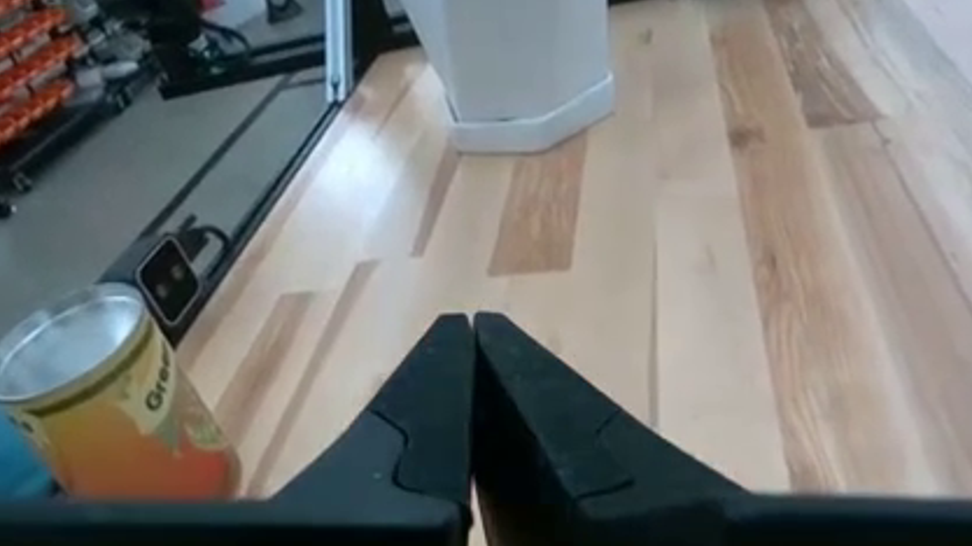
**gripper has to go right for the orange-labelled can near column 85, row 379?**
no

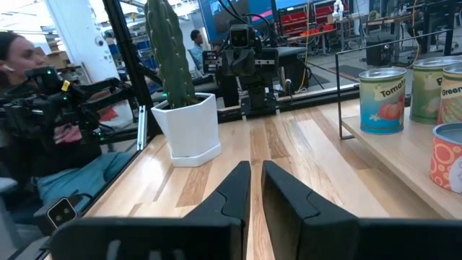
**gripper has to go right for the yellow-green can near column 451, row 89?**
yes

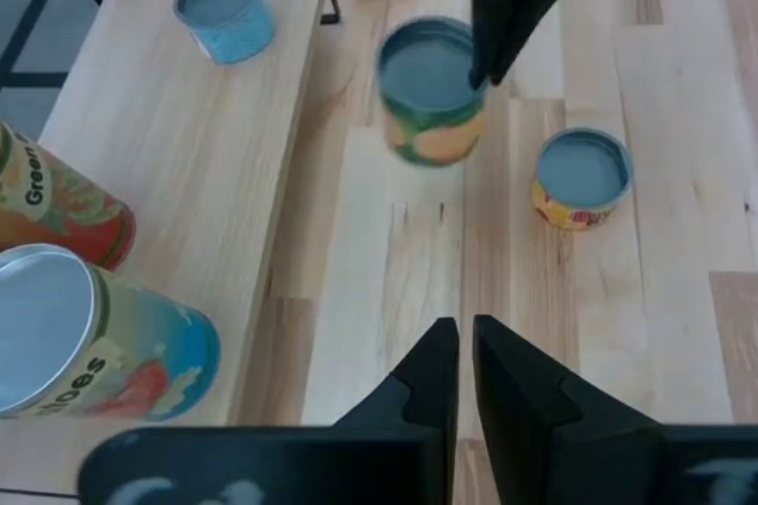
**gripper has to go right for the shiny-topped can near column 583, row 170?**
yes

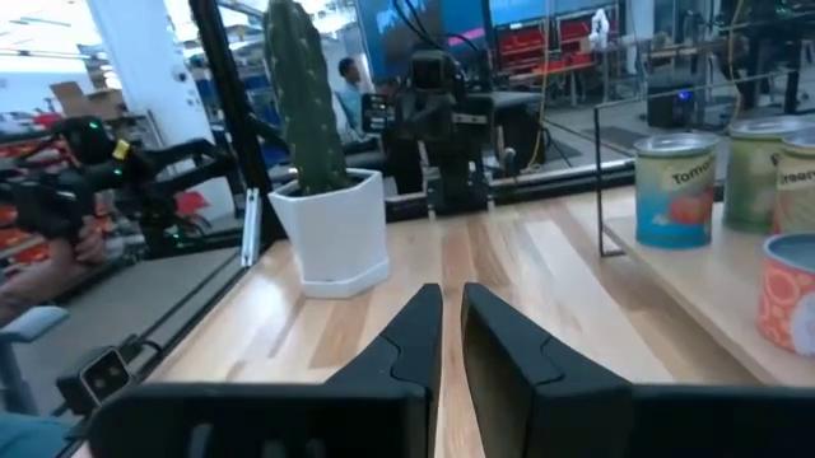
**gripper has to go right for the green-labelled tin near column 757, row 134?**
yes

